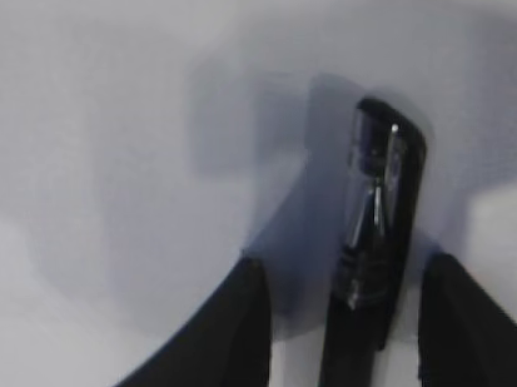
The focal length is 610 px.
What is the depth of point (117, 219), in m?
0.113
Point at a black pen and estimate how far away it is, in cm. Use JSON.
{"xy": [376, 208], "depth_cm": 10.6}
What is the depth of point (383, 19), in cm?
9.9
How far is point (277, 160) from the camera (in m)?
0.108
